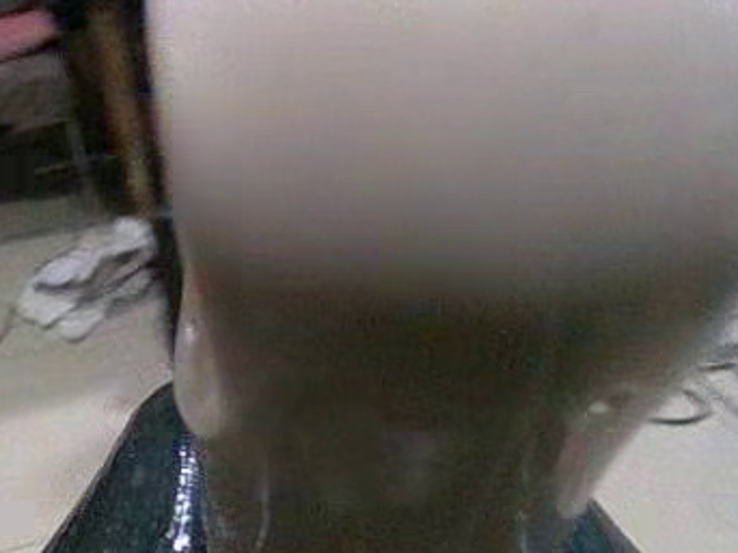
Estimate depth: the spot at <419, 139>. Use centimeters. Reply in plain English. I'd estimate 5.8 centimeters.
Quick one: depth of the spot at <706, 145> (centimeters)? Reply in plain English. That's 6.5 centimeters.
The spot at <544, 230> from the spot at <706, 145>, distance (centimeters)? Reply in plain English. Around 1.4 centimeters, point to point.
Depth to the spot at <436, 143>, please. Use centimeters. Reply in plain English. It's roughly 5.8 centimeters from the lens.
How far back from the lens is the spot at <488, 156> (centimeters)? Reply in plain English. It's roughly 5.9 centimeters from the lens.
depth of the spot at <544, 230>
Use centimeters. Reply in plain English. About 6.1 centimeters.
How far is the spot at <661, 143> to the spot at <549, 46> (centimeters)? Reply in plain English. About 1.1 centimeters, straight-line.
